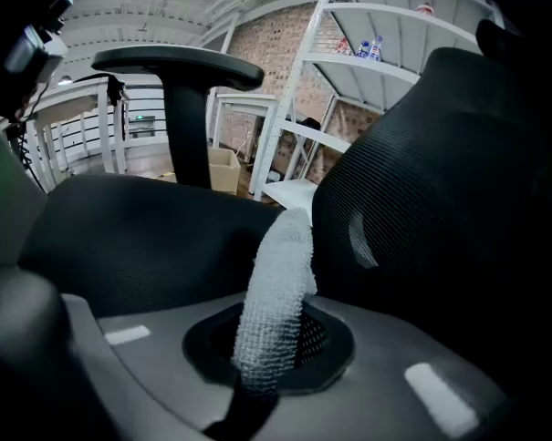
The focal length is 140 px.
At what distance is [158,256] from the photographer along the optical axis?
0.307 ft

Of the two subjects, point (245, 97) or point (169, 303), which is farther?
point (245, 97)

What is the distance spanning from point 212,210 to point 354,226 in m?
0.174

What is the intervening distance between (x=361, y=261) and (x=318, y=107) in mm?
1487

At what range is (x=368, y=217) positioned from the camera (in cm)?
14.3

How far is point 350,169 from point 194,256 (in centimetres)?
20.7

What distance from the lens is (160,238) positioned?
10.5cm

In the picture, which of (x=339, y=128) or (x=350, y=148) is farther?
(x=339, y=128)

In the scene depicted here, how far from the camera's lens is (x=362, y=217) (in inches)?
5.88

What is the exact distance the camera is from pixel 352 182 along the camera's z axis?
163 millimetres

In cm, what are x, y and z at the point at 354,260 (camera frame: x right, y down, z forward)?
(9.3, 4.7, 14.8)

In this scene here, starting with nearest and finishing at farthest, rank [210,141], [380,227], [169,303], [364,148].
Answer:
[169,303]
[380,227]
[364,148]
[210,141]

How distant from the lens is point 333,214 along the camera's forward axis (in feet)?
0.613

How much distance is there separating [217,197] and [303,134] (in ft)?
2.216

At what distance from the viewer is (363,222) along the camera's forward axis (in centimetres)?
14.8

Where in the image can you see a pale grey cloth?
[275,292]

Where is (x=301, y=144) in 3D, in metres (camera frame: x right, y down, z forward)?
(0.212, -0.629, 1.047)

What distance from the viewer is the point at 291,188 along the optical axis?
1.070 m
